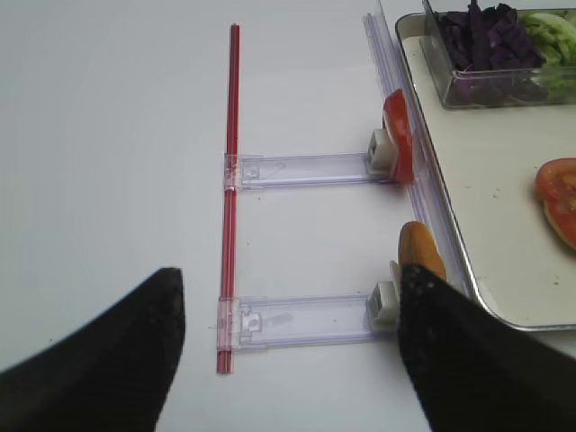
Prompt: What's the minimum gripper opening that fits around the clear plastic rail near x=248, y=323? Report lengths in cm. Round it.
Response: Roughly 4 cm.

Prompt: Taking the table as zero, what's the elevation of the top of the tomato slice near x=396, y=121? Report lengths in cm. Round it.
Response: Roughly 6 cm.

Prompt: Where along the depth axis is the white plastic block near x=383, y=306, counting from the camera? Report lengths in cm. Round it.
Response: Roughly 30 cm.

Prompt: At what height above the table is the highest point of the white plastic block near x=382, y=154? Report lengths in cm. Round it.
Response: Roughly 5 cm.

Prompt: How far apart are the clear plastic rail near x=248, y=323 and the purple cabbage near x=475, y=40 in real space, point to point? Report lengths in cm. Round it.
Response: Roughly 37 cm.

